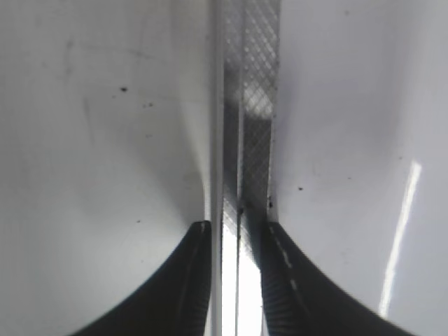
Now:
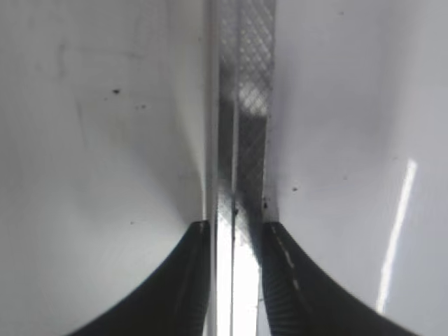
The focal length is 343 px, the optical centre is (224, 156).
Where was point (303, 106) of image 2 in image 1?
[308, 106]
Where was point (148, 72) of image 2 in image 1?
[154, 71]
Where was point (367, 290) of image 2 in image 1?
[370, 293]
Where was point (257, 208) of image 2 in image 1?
[263, 207]
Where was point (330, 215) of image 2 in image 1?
[334, 216]
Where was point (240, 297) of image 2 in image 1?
[243, 298]
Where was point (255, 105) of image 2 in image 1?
[260, 104]
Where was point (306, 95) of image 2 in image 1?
[311, 95]
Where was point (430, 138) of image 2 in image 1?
[435, 139]
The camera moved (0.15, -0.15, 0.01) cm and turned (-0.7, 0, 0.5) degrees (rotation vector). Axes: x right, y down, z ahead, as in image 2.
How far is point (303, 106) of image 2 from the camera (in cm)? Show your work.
In image 1: (308, 106)
Lens distortion: small
Corrected for the turn = (308, 106) rotated by (0.7, 0, -0.5) degrees = (308, 101)
Parallax in x = 308 - 303 = 5 px, too small to triangulate
Estimated depth ≈ 11.2 cm
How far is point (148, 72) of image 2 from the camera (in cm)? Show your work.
In image 1: (154, 71)
Lens distortion: small
Corrected for the turn = (154, 71) rotated by (0.7, 0, -0.5) degrees = (153, 67)
Parallax in x = 153 - 148 = 5 px, too small to triangulate
Estimated depth ≈ 10.5 cm
